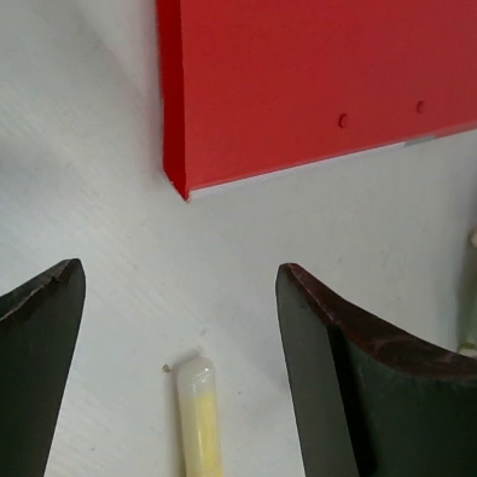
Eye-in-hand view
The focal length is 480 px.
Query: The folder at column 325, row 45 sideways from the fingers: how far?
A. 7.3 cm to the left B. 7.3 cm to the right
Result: B.
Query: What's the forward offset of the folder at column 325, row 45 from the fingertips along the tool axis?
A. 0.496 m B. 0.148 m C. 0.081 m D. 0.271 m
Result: B.
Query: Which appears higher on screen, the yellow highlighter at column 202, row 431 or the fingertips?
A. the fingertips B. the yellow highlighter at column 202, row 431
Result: A.
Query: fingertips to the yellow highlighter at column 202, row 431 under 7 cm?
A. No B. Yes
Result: A.
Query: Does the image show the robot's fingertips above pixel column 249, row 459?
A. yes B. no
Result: A.
